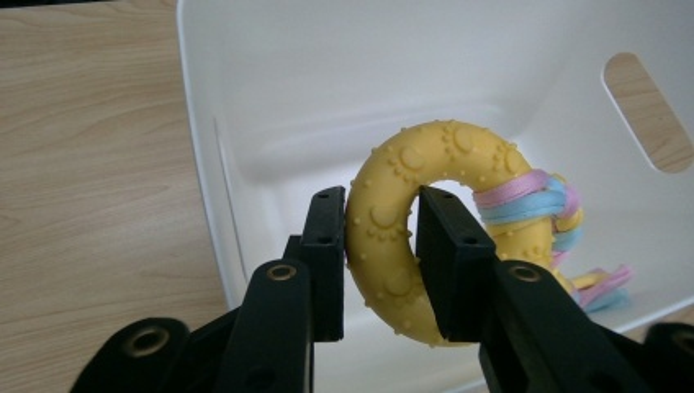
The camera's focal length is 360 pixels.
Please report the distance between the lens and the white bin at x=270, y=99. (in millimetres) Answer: Estimated at 234 millimetres.
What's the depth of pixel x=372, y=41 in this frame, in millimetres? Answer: Around 218 millimetres.
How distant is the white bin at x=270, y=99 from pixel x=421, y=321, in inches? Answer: Approximately 7.3 inches.
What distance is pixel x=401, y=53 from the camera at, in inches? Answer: 9.3 inches from the camera.
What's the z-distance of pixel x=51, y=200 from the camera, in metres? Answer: That's 0.237 metres.
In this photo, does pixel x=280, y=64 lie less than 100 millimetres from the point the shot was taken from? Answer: No
